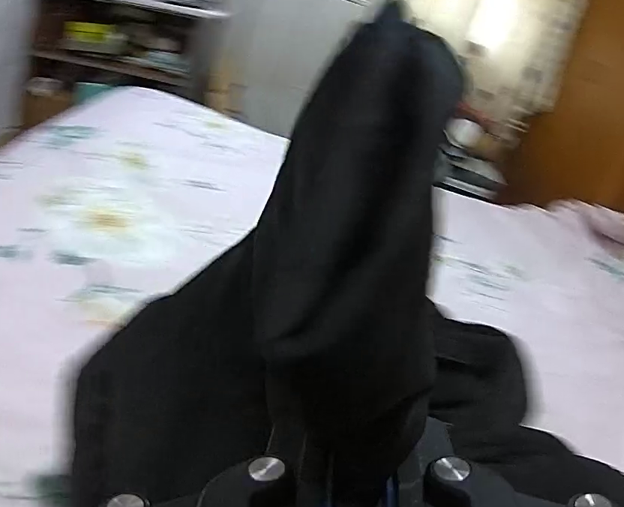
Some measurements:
### From where this photo was taken, how far away is the spot at <443, 271>?
Options: 325 mm | 1186 mm | 500 mm | 770 mm
770 mm

### In this picture, how far from the camera is the spot at <41, 379>?
Options: 329 mm | 221 mm | 148 mm
329 mm

### Camera-to-spot at <493, 406> range?
Options: 427 mm | 702 mm
427 mm

### Range to the spot at <235, 109>?
Options: 899 mm | 1925 mm | 4120 mm | 420 mm
1925 mm

### How much distance lies between the spot at <493, 406> and the spot at <235, 109>, point to point?
Options: 971 mm | 533 mm | 1770 mm
1770 mm

### Where along the depth axis is the spot at <33, 188>, counting from the camera?
Options: 505 mm | 293 mm | 873 mm | 1508 mm
505 mm

